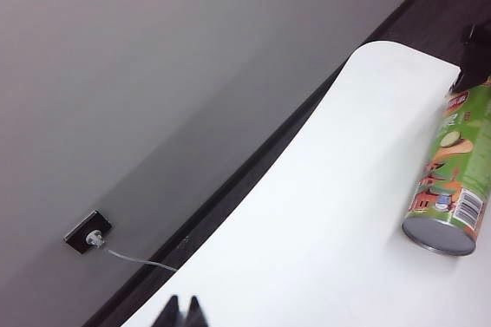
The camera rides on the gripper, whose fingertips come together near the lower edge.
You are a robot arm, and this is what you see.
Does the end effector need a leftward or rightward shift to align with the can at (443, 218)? Right.
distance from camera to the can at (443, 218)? Around 37cm.
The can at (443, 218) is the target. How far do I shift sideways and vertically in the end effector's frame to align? 22cm to the right, 15cm down.
